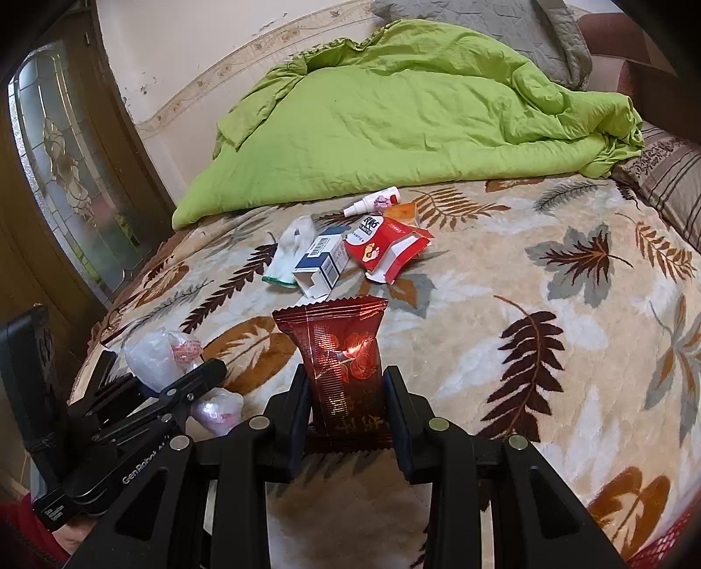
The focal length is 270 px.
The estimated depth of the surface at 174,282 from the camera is 47.7 centimetres.
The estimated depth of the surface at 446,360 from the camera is 19.7 centimetres.
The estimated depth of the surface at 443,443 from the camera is 6.6 centimetres.
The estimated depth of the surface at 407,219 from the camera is 33.2 centimetres.
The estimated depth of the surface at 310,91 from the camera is 53.2 centimetres.
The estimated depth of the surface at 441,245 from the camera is 31.0 centimetres.
